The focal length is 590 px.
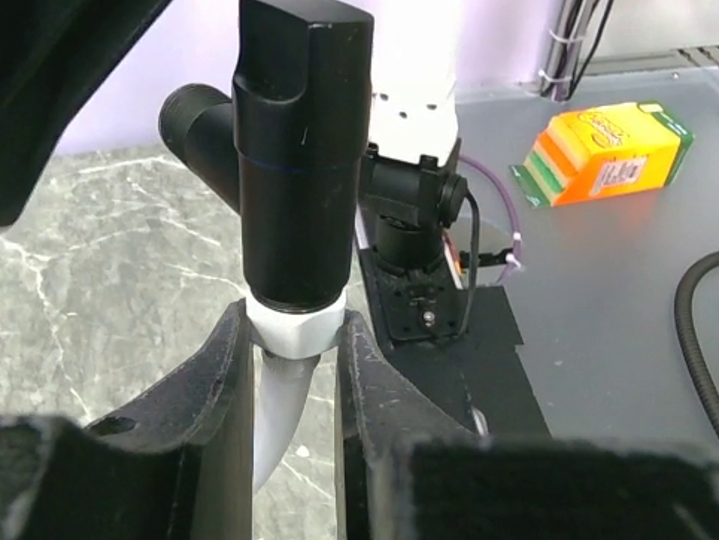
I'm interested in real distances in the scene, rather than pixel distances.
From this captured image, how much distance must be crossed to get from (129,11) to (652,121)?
606mm

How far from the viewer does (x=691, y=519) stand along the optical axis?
0.033m

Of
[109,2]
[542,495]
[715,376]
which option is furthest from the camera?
[715,376]

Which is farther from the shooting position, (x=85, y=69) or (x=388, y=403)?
(x=85, y=69)

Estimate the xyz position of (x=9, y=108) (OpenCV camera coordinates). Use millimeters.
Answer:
(-71, -33, 113)

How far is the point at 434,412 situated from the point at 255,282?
0.053 meters

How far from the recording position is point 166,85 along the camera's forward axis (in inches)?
27.61

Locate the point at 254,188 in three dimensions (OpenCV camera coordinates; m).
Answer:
(-0.020, -0.015, 0.108)

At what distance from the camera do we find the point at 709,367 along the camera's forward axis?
19.55 inches

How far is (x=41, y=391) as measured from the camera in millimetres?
485

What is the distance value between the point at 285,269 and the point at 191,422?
45mm

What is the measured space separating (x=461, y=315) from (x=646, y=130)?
28.4 centimetres

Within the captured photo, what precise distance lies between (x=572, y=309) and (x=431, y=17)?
0.296m

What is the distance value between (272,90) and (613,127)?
590mm

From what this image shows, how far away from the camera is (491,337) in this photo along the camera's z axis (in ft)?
1.693

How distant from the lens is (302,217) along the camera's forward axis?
0.355 ft

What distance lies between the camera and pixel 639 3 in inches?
31.26

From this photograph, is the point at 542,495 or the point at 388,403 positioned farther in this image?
the point at 388,403

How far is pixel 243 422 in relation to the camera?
0.255 ft

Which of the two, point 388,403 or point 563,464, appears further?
point 388,403

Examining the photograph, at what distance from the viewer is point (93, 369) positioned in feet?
1.641

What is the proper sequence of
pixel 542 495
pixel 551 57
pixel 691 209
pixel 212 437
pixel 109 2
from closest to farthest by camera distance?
pixel 542 495, pixel 212 437, pixel 109 2, pixel 691 209, pixel 551 57

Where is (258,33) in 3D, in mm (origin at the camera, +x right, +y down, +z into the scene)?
(-16, -39, 93)
